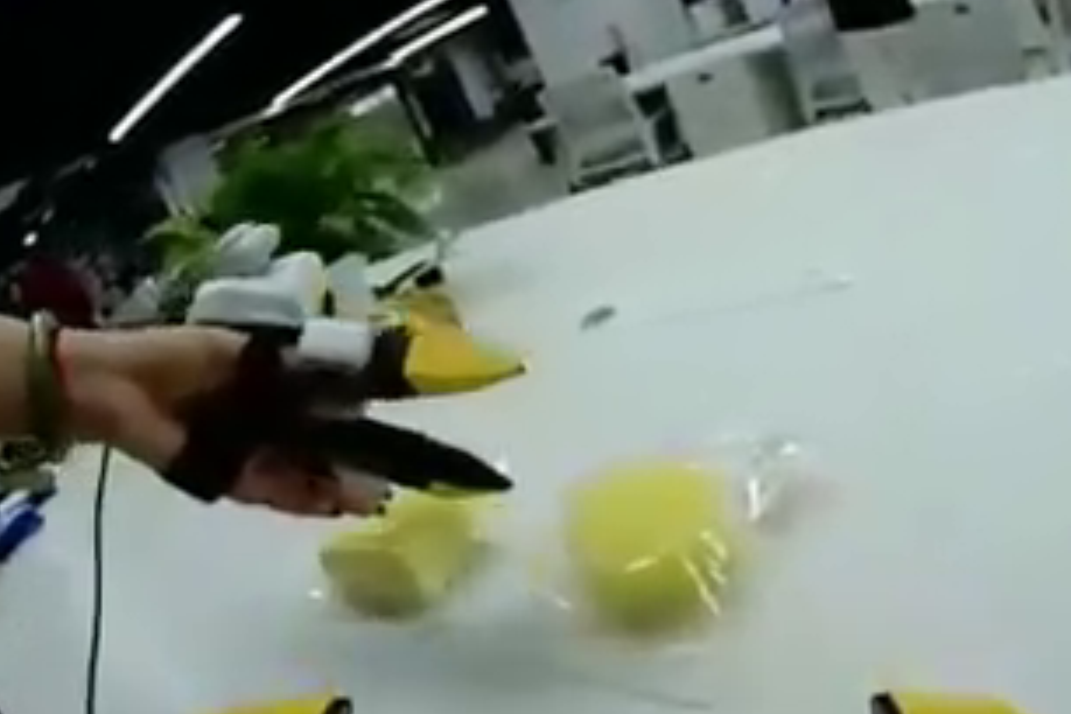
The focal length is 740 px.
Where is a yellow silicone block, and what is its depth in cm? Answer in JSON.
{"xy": [656, 540], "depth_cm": 32.2}
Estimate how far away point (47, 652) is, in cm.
54.5
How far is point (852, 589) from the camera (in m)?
0.296
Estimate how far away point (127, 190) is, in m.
4.814
